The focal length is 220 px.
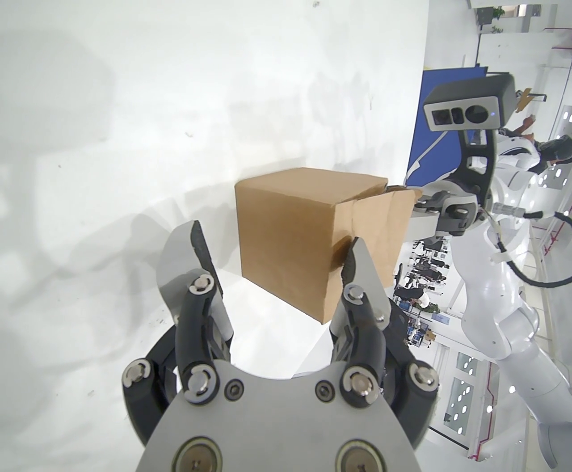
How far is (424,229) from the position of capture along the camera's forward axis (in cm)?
18.6

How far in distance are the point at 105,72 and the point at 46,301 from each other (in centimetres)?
10.3

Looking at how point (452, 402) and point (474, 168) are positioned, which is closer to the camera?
point (474, 168)

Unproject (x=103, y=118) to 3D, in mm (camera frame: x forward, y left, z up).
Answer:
(88, 76, 53)

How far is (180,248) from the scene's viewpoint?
0.097m

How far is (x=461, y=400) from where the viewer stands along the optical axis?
5129 mm

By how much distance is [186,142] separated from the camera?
0.118 metres

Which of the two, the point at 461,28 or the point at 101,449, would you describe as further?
the point at 461,28

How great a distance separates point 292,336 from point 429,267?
683.4cm

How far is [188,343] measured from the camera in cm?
6.8

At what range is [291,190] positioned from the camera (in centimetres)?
13.2

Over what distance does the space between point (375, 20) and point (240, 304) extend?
359mm

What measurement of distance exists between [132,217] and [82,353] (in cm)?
7.6

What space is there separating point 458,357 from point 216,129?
27.137 feet

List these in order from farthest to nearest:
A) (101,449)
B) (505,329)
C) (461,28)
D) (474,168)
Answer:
(461,28)
(505,329)
(474,168)
(101,449)

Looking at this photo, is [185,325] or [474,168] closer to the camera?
[185,325]

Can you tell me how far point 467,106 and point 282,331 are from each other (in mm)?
295

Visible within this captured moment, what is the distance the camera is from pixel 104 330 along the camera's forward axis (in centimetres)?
11.2

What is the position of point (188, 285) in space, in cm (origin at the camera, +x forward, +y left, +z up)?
(8.7, 3.7, -1.8)

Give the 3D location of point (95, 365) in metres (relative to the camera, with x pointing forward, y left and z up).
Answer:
(0.112, 0.102, -0.069)

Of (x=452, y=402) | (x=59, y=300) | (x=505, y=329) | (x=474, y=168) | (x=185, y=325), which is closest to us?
(x=185, y=325)

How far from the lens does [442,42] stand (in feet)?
10.188

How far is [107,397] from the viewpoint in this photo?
121mm
